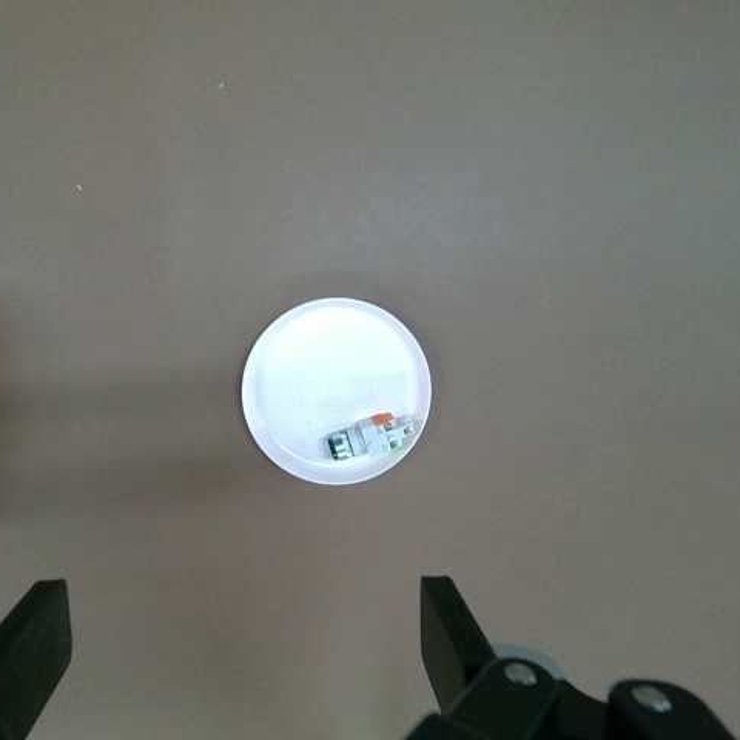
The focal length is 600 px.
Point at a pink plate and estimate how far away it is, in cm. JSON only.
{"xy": [319, 370], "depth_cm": 59.6}
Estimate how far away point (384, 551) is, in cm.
61.9
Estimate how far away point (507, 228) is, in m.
0.576
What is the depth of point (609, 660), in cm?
62.9
